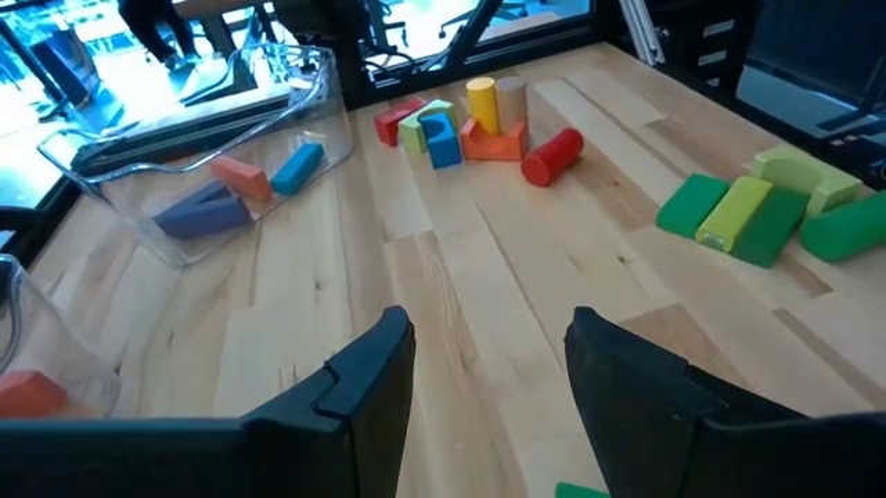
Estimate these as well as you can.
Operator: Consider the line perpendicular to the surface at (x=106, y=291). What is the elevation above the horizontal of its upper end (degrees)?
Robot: approximately 90°
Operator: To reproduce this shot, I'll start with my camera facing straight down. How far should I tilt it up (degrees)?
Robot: approximately 49°
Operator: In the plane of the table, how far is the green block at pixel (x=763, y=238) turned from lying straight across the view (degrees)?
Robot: approximately 45°
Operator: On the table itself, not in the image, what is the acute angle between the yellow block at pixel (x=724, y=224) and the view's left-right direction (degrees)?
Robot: approximately 44°
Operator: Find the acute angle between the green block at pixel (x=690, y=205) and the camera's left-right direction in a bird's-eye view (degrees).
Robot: approximately 44°
